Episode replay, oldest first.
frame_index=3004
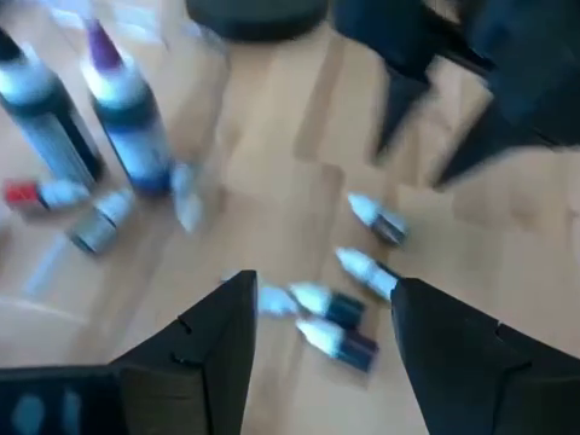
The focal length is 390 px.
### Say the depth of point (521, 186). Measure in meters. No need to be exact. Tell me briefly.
Roughly 0.31 m.

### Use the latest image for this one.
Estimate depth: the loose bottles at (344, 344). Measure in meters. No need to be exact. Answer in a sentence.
I'd estimate 0.22 m.

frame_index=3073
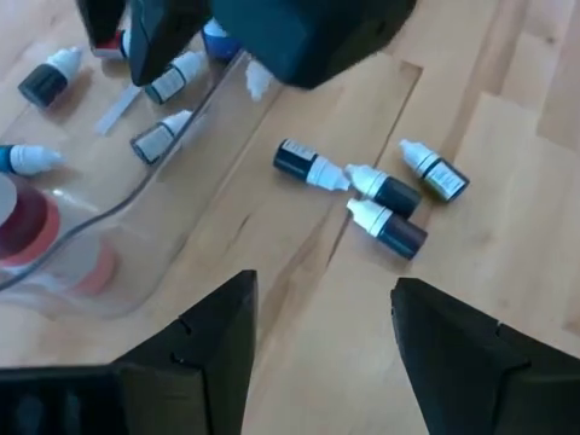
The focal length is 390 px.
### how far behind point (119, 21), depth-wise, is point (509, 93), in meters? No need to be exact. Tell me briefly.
Approximately 0.10 m.

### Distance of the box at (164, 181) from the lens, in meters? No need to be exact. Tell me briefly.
About 0.25 m from the camera.

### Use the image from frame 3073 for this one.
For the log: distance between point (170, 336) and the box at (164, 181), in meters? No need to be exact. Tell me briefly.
approx 0.19 m

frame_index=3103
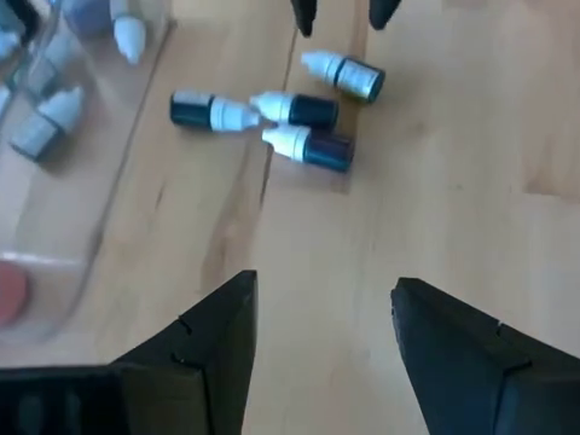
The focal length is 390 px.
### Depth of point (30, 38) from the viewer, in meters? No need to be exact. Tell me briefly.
Around 0.25 m.

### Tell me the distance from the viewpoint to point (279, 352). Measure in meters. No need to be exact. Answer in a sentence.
That's 0.18 m.

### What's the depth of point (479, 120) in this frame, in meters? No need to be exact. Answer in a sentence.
It's about 0.21 m away.

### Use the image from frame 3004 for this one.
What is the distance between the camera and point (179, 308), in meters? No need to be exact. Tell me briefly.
Close to 0.24 m.

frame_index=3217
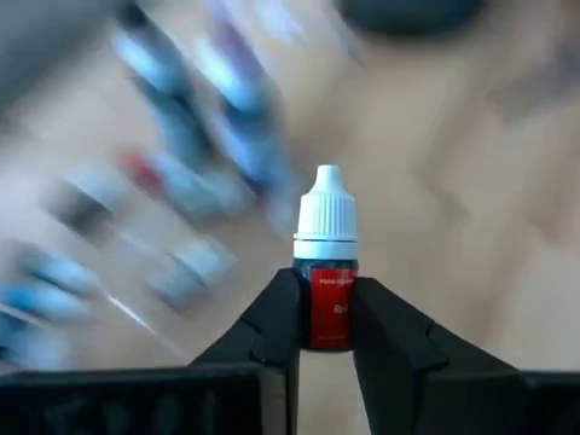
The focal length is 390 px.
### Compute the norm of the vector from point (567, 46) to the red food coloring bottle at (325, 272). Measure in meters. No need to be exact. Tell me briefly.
Around 0.35 m, point to point.

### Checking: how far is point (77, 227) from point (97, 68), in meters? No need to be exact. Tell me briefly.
Close to 0.15 m.

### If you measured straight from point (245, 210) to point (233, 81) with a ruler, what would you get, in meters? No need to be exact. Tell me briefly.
About 0.09 m, straight-line.

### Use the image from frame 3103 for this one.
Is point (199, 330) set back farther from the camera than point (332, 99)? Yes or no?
no

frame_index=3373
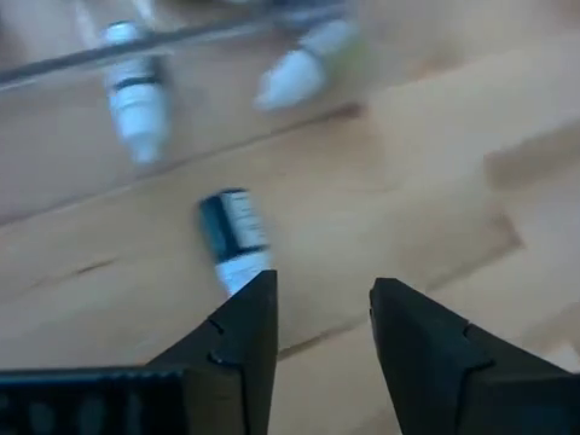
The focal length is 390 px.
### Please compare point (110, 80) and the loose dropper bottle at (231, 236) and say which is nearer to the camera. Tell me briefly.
the loose dropper bottle at (231, 236)

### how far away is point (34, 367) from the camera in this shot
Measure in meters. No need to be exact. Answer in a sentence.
It's 0.13 m away.

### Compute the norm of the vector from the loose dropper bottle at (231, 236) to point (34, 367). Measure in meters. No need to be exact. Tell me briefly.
Roughly 0.08 m in a straight line.

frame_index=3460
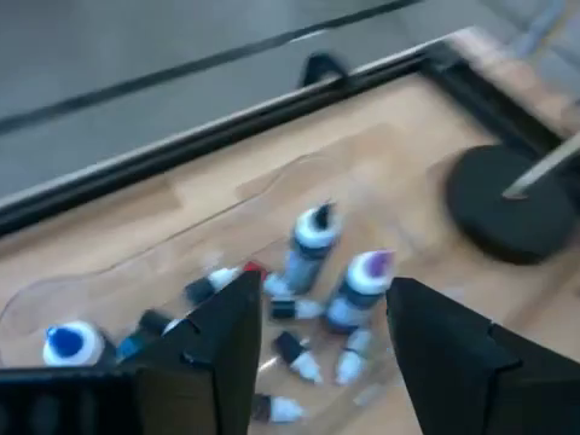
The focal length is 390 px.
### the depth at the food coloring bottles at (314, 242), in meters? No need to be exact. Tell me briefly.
Maybe 0.28 m.

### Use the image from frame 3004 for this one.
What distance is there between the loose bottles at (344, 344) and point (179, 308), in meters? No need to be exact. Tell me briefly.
0.10 m or so.

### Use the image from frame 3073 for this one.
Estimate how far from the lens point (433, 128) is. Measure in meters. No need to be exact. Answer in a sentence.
It's roughly 0.26 m from the lens.

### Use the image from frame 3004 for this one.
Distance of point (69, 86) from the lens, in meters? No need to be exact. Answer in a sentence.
I'd estimate 0.34 m.

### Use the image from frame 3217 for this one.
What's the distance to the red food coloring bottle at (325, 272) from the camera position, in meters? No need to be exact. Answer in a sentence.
That's 0.09 m.

